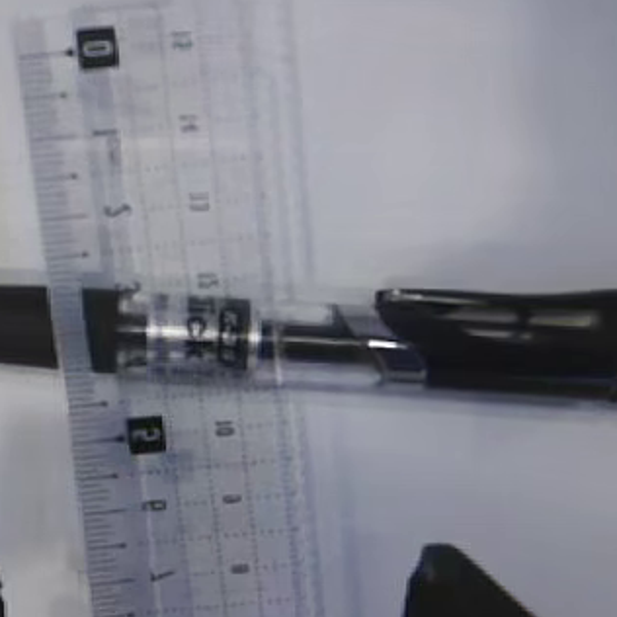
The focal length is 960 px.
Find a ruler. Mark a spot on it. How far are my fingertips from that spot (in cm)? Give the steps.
Where the fingertips would meet: pixel (199, 577), depth ~ 12.1 cm
Ruler: pixel (159, 102), depth ~ 12.8 cm
Ahead = object depth - fingertip depth = 12.8 - 12.1 = 0.7 cm
Right of the fingertips ~ -0.5 cm
Down from the fingertips ~ -6.2 cm
Distance = sqrt(ahead**2 + right**2 + down**2) = sqrt(0.7**2 + (-0.5)**2 + (-6.2)**2) = 6.3 cm
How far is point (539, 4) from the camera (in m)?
0.133
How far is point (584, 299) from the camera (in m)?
0.132
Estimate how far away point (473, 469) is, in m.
0.143
